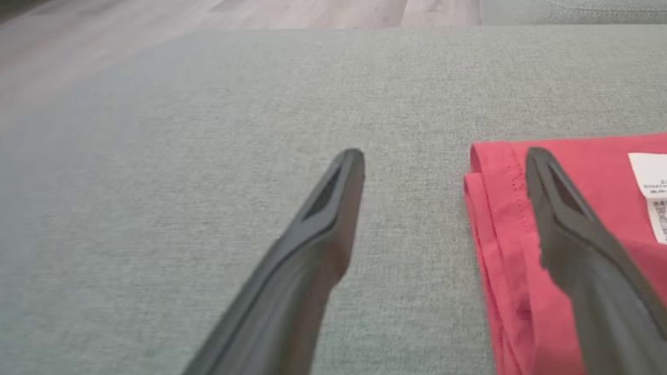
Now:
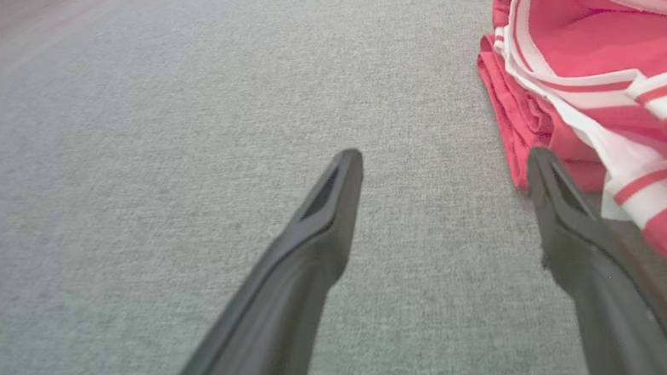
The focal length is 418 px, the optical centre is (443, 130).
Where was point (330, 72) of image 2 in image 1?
hidden
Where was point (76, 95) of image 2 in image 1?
[62, 185]
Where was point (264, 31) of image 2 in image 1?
[280, 110]
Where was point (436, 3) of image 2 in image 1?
[474, 81]
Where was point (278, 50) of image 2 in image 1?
[294, 138]
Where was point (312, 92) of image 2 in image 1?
hidden
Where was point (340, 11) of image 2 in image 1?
[366, 85]
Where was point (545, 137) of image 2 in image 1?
hidden
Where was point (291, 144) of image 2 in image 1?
hidden
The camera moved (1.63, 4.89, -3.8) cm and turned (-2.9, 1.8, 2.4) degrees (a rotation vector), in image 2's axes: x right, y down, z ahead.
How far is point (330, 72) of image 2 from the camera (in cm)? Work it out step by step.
In image 1: hidden, so can't triangulate
Depth by eye ≈ 24.5 cm
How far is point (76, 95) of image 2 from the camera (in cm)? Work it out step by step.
In image 1: (62, 185)
Lens distortion: too large to triangulate
Depth by eye ≈ 24.8 cm
